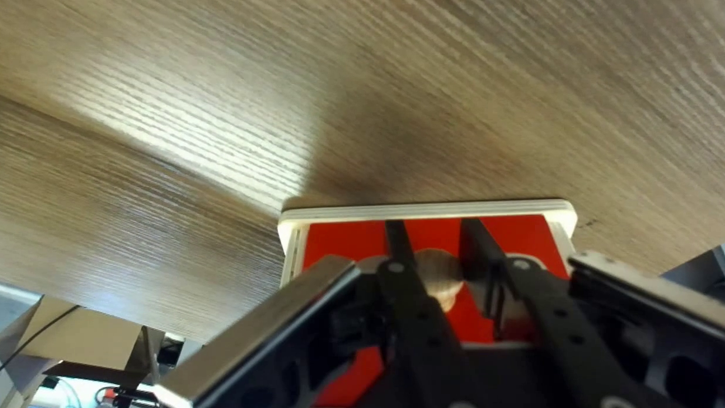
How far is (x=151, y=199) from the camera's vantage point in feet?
0.74

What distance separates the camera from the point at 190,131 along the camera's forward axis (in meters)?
0.20

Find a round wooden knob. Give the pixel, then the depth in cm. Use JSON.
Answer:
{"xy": [441, 272], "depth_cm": 17.2}

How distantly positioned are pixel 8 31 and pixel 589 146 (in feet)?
0.80

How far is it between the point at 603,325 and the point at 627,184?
118mm

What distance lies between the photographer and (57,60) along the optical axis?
17.5 cm

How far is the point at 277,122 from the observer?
191 mm

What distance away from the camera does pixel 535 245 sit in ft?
0.62

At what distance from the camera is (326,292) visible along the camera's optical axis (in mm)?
112

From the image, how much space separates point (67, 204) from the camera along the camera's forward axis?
0.23 m

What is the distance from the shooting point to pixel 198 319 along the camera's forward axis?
29.6 centimetres

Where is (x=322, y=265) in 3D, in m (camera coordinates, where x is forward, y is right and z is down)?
(0.125, -0.012, 0.018)

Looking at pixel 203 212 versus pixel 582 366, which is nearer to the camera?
pixel 582 366

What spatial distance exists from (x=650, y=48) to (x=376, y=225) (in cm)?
13.2

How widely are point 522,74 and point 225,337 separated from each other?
0.471 ft

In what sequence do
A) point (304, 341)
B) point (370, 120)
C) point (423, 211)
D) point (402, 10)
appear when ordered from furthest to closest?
point (423, 211) → point (370, 120) → point (402, 10) → point (304, 341)

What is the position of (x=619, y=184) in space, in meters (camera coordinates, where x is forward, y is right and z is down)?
(0.204, 0.122, -0.009)

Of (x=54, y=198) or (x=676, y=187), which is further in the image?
(x=54, y=198)
